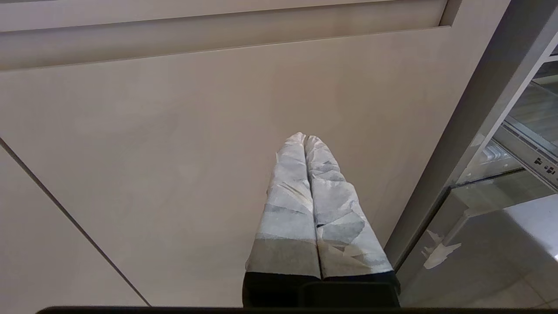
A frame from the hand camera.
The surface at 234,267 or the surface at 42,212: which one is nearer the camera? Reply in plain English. Of the surface at 234,267 and the surface at 42,212, the one in front from the camera's view is the surface at 42,212.
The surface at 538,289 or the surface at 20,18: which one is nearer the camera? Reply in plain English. Of the surface at 538,289 and the surface at 20,18, the one in front from the camera's view is the surface at 20,18.
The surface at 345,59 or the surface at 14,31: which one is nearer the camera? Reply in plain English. Of the surface at 345,59 and the surface at 14,31, the one in front from the camera's view is the surface at 14,31.
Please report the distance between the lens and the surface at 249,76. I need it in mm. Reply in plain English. The z-distance from the camera to the surface at 249,76 is 236 millimetres.
